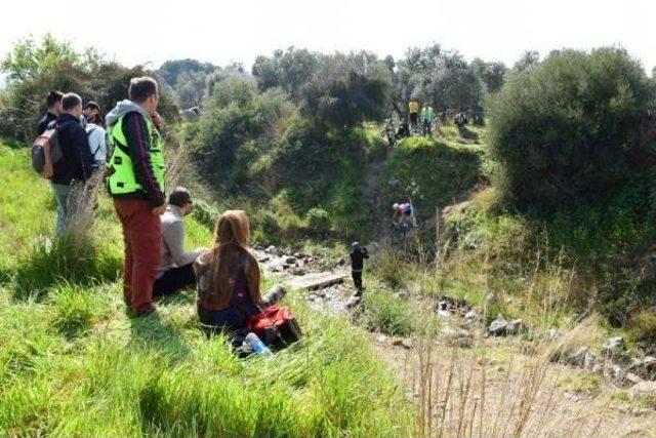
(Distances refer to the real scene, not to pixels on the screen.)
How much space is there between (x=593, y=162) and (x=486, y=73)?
19386mm

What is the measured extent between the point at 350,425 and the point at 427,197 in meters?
15.6

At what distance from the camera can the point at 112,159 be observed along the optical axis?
3.82 metres

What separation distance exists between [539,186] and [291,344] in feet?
37.4

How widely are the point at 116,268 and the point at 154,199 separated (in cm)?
165

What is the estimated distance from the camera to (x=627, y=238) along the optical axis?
38.3 feet

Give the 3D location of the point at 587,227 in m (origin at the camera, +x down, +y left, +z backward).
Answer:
(0.19, -6.09, -12.35)

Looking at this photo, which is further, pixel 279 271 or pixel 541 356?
pixel 279 271

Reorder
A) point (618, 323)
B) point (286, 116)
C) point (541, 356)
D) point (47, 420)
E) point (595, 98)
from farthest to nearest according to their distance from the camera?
point (286, 116)
point (595, 98)
point (618, 323)
point (47, 420)
point (541, 356)

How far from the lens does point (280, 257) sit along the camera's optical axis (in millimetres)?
16203

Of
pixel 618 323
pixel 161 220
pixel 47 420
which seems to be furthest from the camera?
pixel 618 323

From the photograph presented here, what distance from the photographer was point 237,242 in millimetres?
3836

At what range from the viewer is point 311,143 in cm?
2255

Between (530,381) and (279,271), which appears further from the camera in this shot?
(279,271)

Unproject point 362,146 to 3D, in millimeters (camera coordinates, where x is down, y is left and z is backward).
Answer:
(-3009, -1420, -21781)

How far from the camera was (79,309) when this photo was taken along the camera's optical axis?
384cm

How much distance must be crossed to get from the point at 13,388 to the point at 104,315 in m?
1.42

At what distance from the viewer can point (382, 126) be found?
23984 millimetres

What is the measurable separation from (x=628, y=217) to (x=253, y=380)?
11.5 m

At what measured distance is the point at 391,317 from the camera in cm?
843

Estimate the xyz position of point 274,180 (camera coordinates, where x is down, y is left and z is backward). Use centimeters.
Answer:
(-161, 223, -2183)

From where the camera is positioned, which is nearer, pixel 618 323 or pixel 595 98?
pixel 618 323

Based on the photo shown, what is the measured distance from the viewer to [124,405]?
2.52 metres
